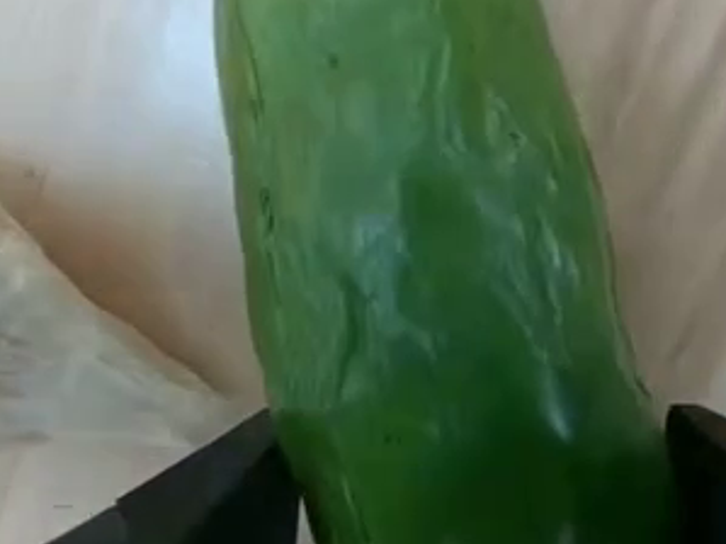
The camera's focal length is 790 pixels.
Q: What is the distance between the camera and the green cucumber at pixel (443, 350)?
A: I'd say 76 mm.
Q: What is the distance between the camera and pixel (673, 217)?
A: I'd say 108 mm.
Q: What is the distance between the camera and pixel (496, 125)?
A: I'd say 74 mm.
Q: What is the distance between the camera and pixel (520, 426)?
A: I'd say 77 mm.
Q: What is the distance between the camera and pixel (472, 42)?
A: I'd say 73 mm.
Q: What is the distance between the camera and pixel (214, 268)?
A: I'd say 114 mm.
